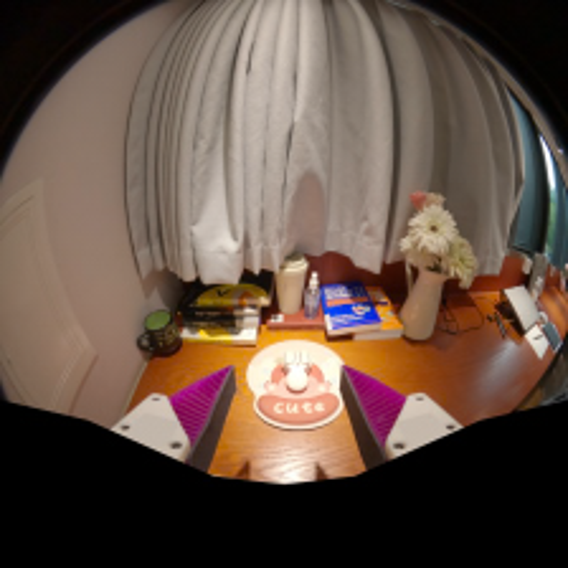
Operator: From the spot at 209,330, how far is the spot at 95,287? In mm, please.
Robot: 330 mm
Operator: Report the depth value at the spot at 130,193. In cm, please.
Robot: 38.4 cm
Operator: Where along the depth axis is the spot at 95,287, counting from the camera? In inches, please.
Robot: 12.5 in
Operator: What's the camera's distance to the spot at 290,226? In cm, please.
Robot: 48.6 cm
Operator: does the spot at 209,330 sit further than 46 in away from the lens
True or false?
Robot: false
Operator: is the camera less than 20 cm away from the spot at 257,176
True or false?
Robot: false
